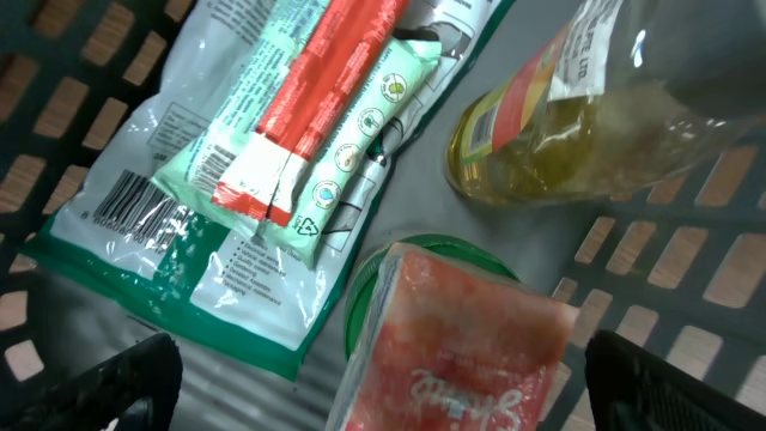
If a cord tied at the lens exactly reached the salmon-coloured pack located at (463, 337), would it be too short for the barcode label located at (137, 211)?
yes

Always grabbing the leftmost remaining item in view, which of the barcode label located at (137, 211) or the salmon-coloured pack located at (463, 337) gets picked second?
the salmon-coloured pack

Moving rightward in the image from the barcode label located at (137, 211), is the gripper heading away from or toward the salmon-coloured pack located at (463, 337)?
toward

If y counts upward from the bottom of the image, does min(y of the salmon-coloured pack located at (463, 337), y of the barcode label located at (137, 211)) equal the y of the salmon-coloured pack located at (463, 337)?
yes

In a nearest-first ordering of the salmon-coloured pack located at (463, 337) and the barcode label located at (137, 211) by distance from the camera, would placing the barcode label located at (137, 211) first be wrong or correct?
wrong

